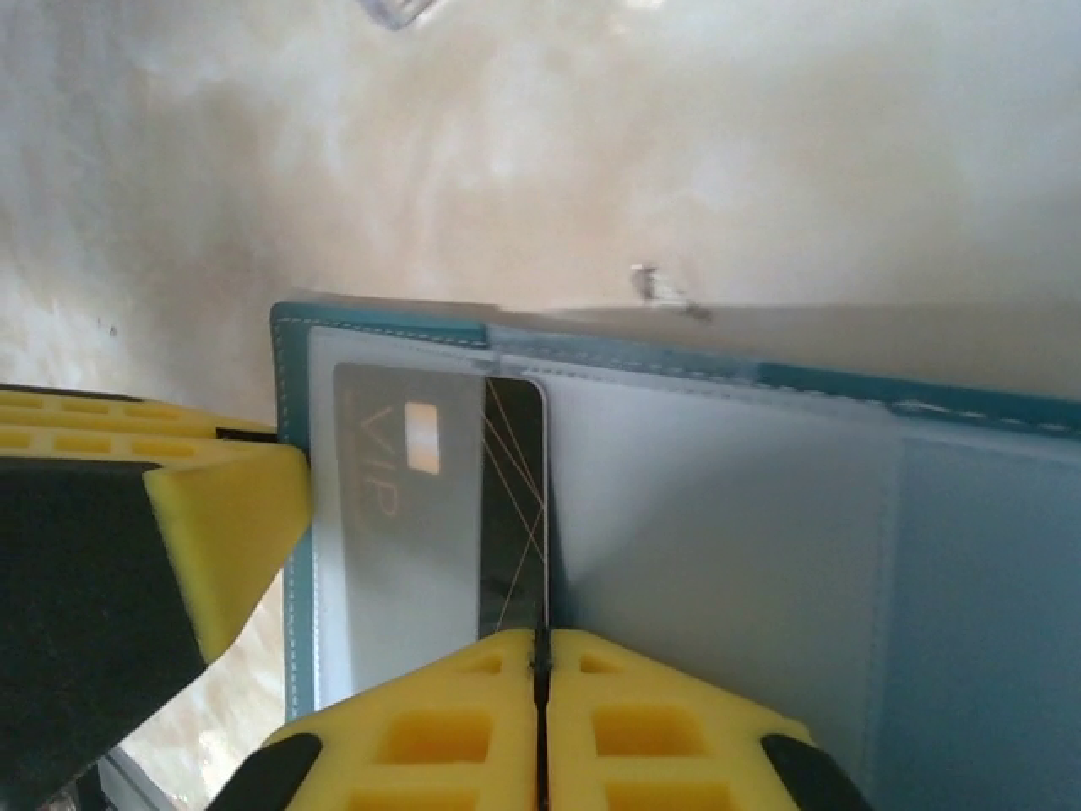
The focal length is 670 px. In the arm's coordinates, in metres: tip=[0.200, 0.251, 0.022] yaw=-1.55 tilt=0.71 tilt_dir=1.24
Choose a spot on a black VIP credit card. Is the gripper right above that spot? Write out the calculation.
Black VIP credit card: at (517, 490)
Where the gripper would land: (587, 632)
Gap right in the picture ≈ -0.013 m
Gap up in the picture ≈ 0.021 m
Picture right, in the arm's axes = (cos(yaw), sin(yaw)) = (cos(-1.55), sin(-1.55)) = (0.021, -1.000)
Picture up, in the arm's axes = (-sin(yaw), cos(yaw)) = (1.000, 0.021)
Move = gap right × picture right + gap up × picture up = -0.013 × (0.021, -1.000) + 0.021 × (1.000, 0.021) = (0.021, 0.013) m
Goal = tip + move = (0.200, 0.251) + (0.021, 0.013) = (0.221, 0.264) m
Length of the move = √(0.021² + 0.013²) = 0.025 m
Lined up (within 0.02 m)? 0.025 ≥ 0.02, so no
